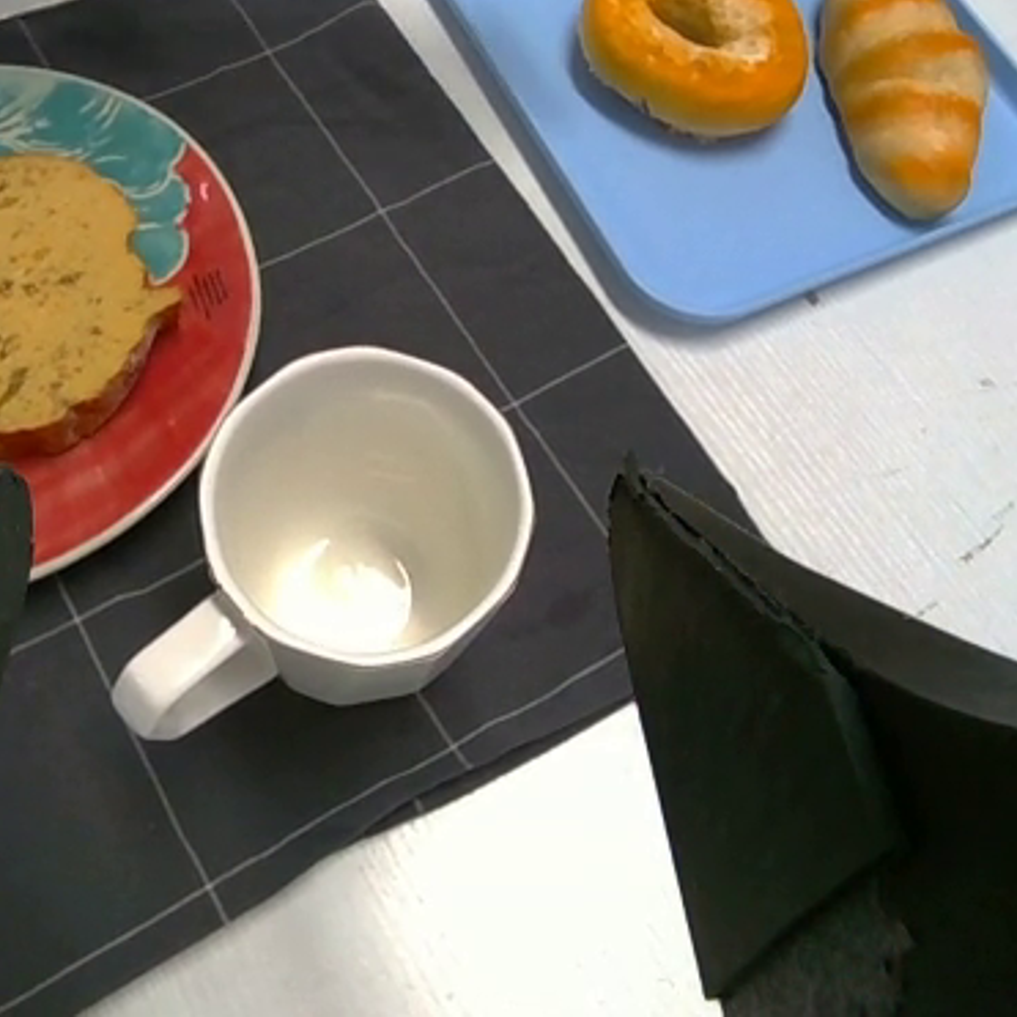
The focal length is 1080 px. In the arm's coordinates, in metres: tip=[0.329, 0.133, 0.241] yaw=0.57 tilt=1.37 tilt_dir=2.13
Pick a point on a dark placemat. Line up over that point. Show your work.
Dark placemat: at (111, 851)
Going straight down, the gripper lands at: (300, 741)
Offset right in the picture ≈ -0.057 m
Offset up in the picture ≈ -0.033 m
Picture right, in the arm's axes = (cos(yaw), sin(yaw)) = (cos(0.57), sin(0.57)) = (0.842, 0.540)
Picture up, in the arm's axes = (-sin(yaw), cos(yaw)) = (-0.540, 0.842)
Move = offset right * picture right + offset up * picture up = -0.057 * (0.842, 0.540) + (-0.033) * (-0.540, 0.842) = (-0.030, -0.059) m
New position = tip + move = (0.329, 0.133) + (-0.030, -0.059) = (0.299, 0.074) m
Distance to move = sqrt((-0.030)^2 + (-0.059)^2) = 0.066 m
Lined up before the move (within 0.02 m)? 0.066 >= 0.02, so no
